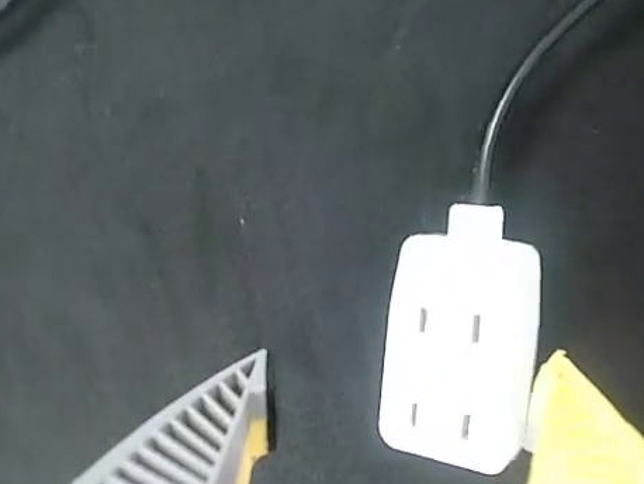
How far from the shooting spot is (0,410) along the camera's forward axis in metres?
0.175

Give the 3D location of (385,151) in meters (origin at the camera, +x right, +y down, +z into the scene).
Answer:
(0.016, -0.022, 0.160)

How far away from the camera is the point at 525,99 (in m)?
0.156

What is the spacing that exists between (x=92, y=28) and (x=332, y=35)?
0.063 m

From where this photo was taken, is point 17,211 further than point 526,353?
Yes

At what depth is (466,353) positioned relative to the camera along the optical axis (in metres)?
0.130

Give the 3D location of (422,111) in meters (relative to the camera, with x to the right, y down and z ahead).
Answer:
(0.025, -0.032, 0.159)

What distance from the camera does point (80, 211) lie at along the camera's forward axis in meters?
0.170

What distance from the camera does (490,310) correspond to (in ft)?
0.424

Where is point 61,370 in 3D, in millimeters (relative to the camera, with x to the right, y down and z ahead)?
(-71, 35, 172)

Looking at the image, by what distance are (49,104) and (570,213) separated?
13.6cm

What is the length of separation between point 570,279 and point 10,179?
14.7cm

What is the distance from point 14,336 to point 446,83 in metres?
0.132

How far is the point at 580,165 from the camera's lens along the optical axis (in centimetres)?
15.5

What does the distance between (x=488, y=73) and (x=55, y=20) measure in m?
0.112

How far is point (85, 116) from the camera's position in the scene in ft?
0.556

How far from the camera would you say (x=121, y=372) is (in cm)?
17.0

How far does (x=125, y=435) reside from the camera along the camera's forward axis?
171 millimetres

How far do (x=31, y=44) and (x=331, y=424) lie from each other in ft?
0.417

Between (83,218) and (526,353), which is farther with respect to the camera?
(83,218)

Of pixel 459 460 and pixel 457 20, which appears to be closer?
pixel 459 460
